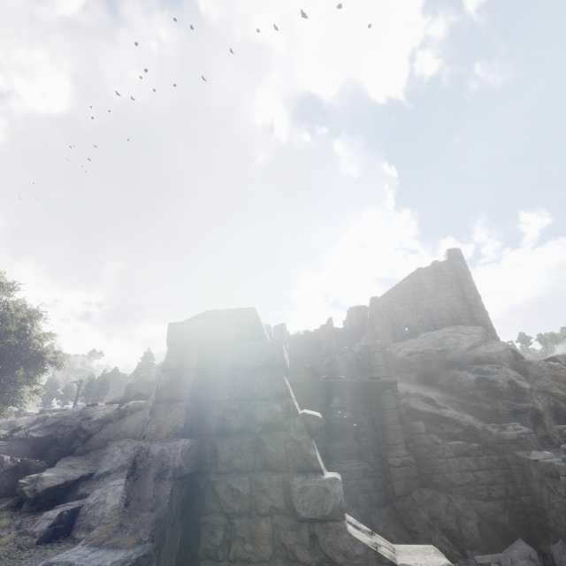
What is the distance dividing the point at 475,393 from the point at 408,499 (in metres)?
9.21

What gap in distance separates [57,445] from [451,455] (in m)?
29.4

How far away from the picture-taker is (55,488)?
15773 mm

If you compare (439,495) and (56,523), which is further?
(56,523)

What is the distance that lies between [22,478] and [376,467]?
21444 millimetres

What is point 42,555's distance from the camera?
10.0 metres

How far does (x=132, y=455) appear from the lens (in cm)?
380

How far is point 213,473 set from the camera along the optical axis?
4055 millimetres

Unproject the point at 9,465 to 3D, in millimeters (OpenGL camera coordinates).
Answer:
(-18301, -12211, -18922)

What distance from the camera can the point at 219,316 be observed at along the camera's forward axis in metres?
5.19

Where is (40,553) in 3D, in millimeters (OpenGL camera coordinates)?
(-8766, -9756, -10219)

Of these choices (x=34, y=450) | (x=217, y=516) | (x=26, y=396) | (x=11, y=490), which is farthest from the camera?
(x=34, y=450)

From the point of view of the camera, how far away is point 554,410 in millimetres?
15992

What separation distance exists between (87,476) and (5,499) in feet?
16.3

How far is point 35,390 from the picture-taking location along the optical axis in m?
23.3

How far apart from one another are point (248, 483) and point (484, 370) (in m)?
18.5

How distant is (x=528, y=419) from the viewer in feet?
48.5

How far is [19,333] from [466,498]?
25.5 m

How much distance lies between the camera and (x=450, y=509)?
1001cm

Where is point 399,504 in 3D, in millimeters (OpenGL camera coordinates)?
(4373, -8330, -10641)

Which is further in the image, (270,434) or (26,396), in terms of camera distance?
(26,396)

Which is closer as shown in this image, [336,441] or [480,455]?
[480,455]

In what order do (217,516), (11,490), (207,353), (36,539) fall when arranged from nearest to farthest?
1. (217,516)
2. (207,353)
3. (36,539)
4. (11,490)
